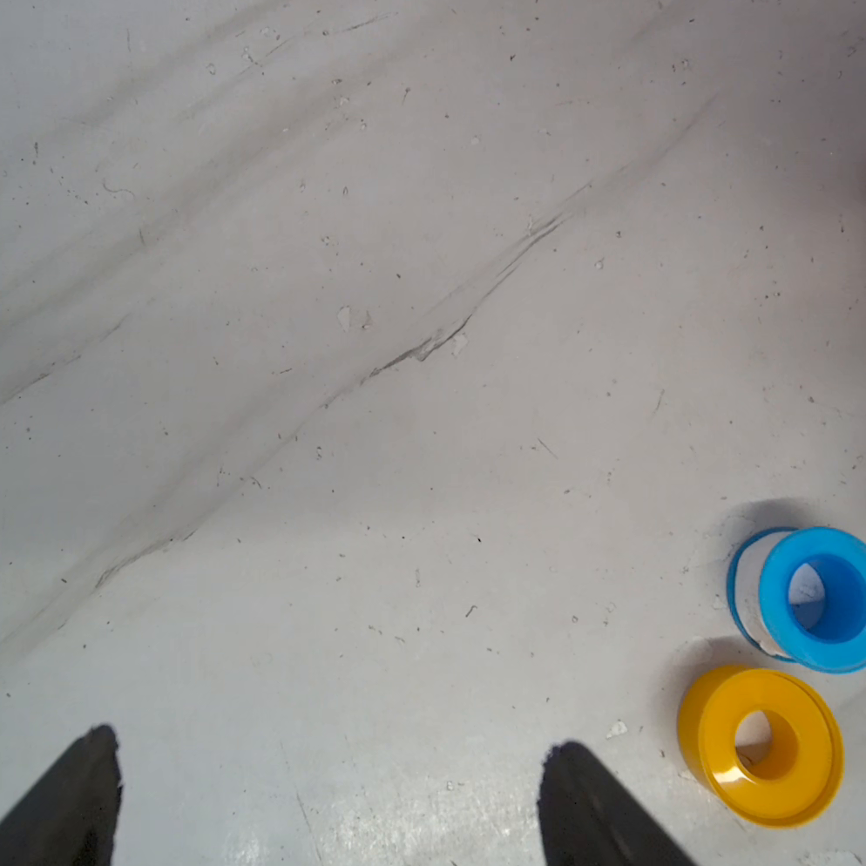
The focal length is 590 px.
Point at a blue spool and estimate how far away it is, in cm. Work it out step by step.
Pixel: (837, 644)
Opposite edges: (794, 662), (832, 529)
Span in the image = √((832 − 794)² + (662 − 529)²) = 138 px
Actual span ≈ 5.3 cm
Distance = focal length × actual span ÷ span in the image = 590 × 5.3 ÷ 138 = 22.7 cm
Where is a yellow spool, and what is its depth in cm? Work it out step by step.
Pixel: (779, 793)
Opposite edges: (714, 793), (813, 690)
Span in the image = √((813 − 714)² + (793 − 690)²) = 143 px
Actual span ≈ 5.6 cm
Distance = focal length × actual span ÷ span in the image = 590 × 5.6 ÷ 143 = 23.1 cm
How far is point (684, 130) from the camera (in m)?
0.290
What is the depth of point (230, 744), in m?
0.255
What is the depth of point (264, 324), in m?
0.282
